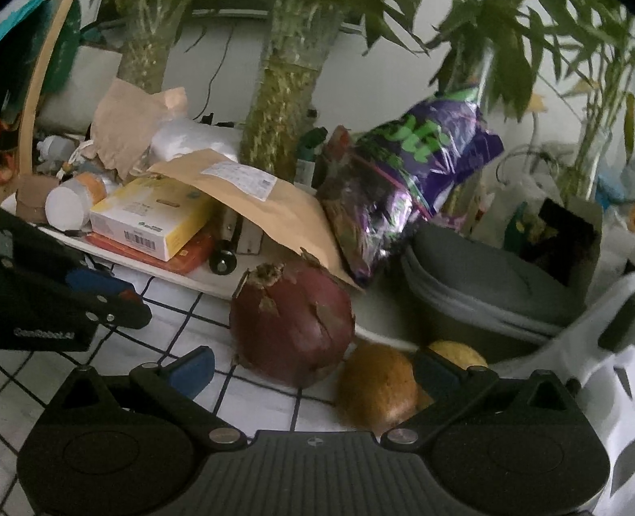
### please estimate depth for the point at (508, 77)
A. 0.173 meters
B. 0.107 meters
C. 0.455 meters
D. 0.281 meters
D. 0.281 meters

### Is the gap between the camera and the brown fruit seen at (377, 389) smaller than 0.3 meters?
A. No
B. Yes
B. Yes

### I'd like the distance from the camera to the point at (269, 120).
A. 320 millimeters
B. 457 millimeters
A. 320 millimeters

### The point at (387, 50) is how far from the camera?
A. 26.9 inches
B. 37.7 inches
A. 26.9 inches

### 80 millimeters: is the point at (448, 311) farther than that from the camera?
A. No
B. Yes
B. Yes

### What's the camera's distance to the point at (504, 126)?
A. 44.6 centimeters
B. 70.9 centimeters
B. 70.9 centimeters

